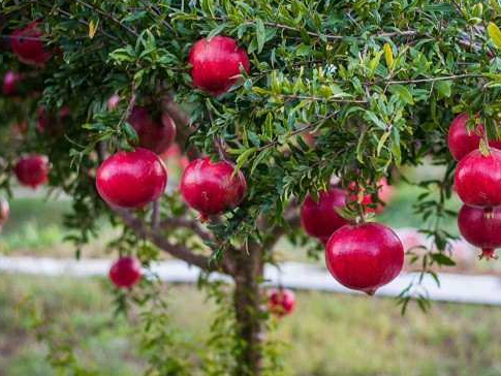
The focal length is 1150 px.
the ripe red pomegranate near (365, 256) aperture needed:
0.09 m
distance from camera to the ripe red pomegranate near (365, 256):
1.33 m
